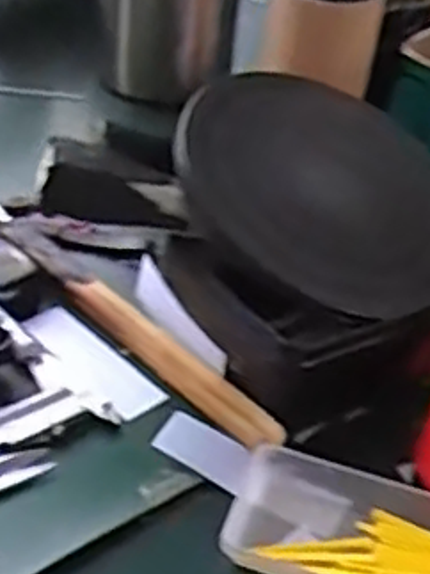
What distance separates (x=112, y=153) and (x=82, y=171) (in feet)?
0.084

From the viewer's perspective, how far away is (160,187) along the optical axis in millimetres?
591

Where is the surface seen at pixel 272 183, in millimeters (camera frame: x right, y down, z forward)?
(34, -62, 622)

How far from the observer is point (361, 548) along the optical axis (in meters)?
0.525

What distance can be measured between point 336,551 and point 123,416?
0.148 metres

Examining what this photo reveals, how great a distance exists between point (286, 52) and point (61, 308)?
10.99 inches

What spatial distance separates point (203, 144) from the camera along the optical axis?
2.031ft

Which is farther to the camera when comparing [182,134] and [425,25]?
[425,25]

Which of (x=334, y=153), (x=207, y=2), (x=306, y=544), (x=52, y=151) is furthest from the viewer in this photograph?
(x=207, y=2)

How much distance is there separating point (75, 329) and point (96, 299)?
2.5cm

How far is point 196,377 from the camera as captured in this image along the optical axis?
0.610 meters

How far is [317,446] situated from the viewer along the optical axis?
0.610 metres

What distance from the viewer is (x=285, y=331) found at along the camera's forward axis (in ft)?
1.938

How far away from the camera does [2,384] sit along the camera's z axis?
0.591 m

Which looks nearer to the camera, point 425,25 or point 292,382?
point 292,382

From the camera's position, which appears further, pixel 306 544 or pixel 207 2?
pixel 207 2

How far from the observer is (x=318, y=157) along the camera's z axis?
2.134ft

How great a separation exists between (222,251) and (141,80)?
32.7 centimetres

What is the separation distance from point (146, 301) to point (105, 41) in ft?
1.179

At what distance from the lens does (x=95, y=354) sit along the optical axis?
63.0cm

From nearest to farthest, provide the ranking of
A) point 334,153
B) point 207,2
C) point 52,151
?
1. point 52,151
2. point 334,153
3. point 207,2

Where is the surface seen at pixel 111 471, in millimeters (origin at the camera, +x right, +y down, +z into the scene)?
(-58, 103, 545)

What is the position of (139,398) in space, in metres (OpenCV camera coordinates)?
(-0.046, 0.068, 0.597)
